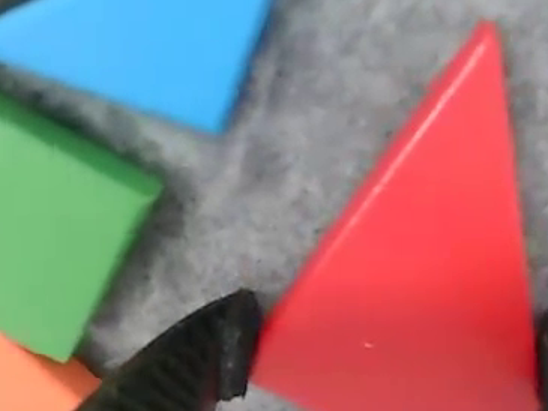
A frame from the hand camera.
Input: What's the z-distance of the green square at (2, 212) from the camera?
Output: about 103 millimetres
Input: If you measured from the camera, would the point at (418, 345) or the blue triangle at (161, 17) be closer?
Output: the blue triangle at (161, 17)
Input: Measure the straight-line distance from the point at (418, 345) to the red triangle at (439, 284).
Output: about 12 millimetres
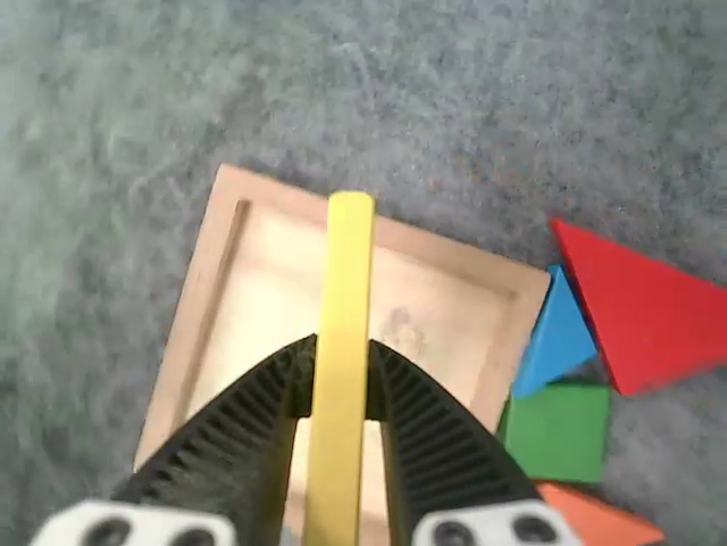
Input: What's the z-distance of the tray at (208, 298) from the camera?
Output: about 187 millimetres
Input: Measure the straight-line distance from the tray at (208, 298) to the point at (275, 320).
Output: about 25 millimetres
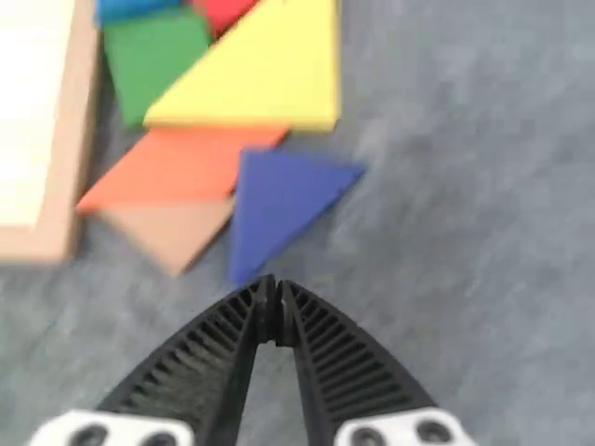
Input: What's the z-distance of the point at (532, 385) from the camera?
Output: about 150 millimetres
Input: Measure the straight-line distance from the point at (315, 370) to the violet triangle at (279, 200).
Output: about 65 millimetres
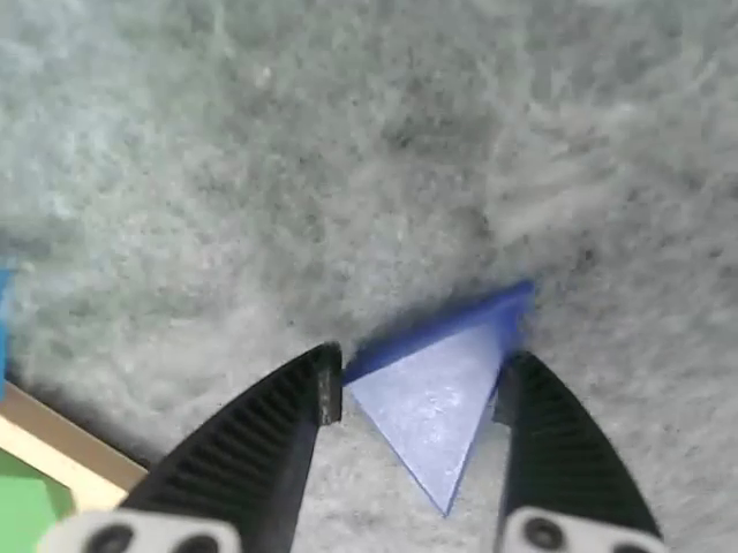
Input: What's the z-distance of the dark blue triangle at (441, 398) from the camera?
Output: about 113 millimetres
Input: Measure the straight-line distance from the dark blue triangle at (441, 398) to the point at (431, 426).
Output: about 8 millimetres
